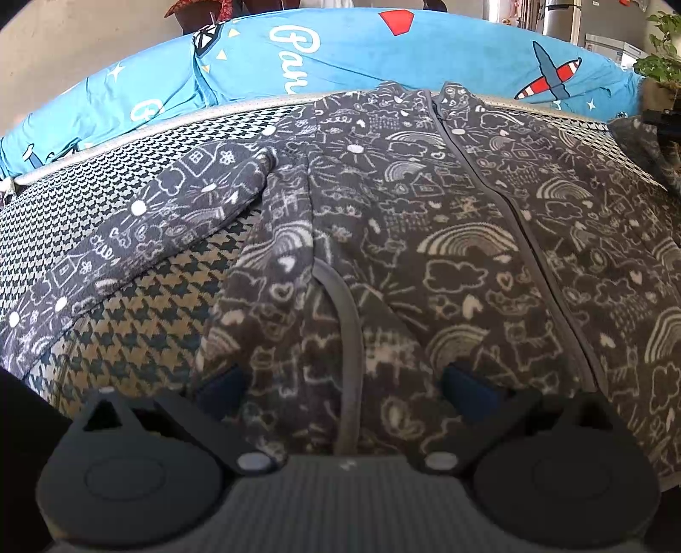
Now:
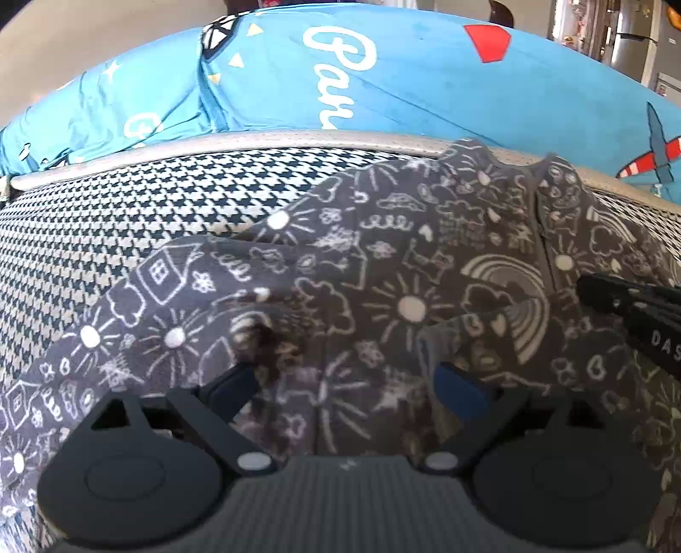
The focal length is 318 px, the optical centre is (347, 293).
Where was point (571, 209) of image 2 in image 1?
[463, 108]
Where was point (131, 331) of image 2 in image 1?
[173, 196]
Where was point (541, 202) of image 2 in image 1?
[440, 106]
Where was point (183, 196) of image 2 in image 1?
[195, 140]
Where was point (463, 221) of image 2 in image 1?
[384, 117]
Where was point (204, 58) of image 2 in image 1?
[196, 55]
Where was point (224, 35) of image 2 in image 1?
[210, 38]
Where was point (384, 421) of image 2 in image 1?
[345, 178]
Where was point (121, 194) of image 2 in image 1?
[140, 152]
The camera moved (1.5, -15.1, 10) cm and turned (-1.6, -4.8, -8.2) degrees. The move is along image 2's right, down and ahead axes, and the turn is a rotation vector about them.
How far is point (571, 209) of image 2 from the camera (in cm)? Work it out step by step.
Same point in image 1: (463, 108)
Lens distortion: too large to triangulate
Estimated depth: about 22.3 cm
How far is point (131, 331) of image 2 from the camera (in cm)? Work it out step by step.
Same point in image 1: (173, 196)
Lens distortion: too large to triangulate
Estimated depth: about 18.0 cm
